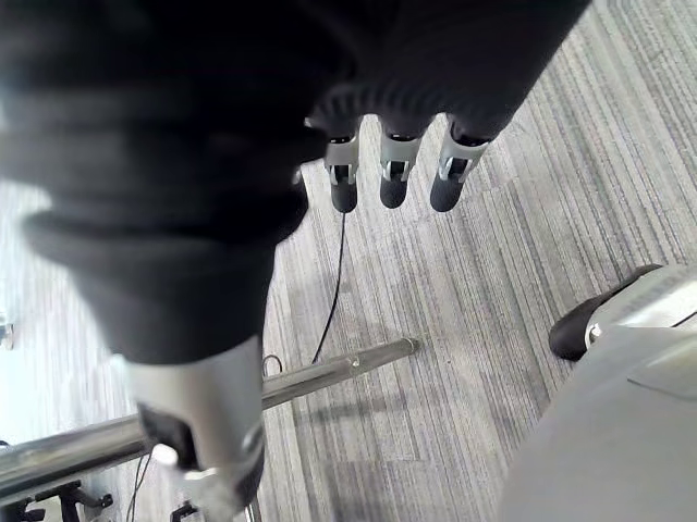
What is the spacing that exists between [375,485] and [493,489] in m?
0.242

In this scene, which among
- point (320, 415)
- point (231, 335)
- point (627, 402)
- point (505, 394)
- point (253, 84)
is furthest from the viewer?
point (320, 415)

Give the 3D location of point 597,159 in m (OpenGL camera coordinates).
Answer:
(0.393, 0.176, -0.502)

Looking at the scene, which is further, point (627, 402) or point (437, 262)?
point (437, 262)

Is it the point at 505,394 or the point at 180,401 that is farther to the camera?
the point at 505,394

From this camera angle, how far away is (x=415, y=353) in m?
0.647

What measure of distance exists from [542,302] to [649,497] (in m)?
0.465

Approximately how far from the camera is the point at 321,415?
77.0 cm

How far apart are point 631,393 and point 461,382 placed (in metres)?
0.450

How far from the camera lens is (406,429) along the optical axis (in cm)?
65.5

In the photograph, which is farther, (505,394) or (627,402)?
(505,394)

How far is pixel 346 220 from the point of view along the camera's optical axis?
74.0cm

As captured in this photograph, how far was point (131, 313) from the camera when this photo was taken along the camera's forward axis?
0.058 meters

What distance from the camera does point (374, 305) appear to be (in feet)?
2.293

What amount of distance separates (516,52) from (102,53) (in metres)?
0.073

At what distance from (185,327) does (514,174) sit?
2.047 feet

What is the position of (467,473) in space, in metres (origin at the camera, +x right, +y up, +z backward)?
(0.230, -0.361, -0.594)

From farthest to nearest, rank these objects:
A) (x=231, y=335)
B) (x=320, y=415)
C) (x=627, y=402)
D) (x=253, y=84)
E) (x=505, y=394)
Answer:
(x=320, y=415)
(x=505, y=394)
(x=627, y=402)
(x=231, y=335)
(x=253, y=84)

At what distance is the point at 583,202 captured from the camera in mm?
510

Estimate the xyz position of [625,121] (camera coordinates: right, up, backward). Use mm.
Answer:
(422, 226, -481)

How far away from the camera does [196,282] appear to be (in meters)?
0.056

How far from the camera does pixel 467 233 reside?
60.1 cm

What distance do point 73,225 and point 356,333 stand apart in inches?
27.33
